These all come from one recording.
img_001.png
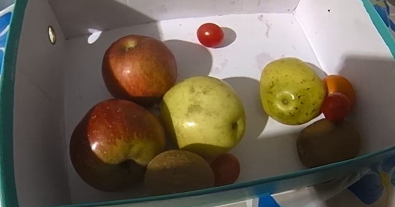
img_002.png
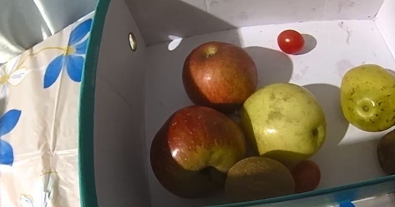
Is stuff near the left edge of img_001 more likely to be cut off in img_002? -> No
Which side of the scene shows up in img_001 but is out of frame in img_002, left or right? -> Right
